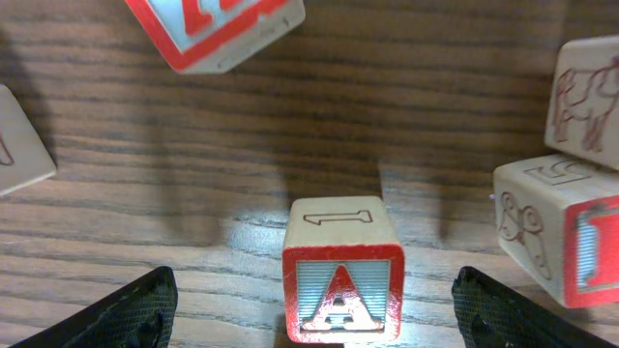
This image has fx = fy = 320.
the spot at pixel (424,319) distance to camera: 11.7 cm
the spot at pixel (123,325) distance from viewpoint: 7.3 cm
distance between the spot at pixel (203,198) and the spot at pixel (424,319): 9.2 cm
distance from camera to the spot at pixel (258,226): 10.7 cm
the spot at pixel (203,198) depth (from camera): 10.4 cm
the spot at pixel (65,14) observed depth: 8.8 cm
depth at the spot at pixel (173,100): 9.4 cm
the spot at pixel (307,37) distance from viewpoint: 8.8 cm
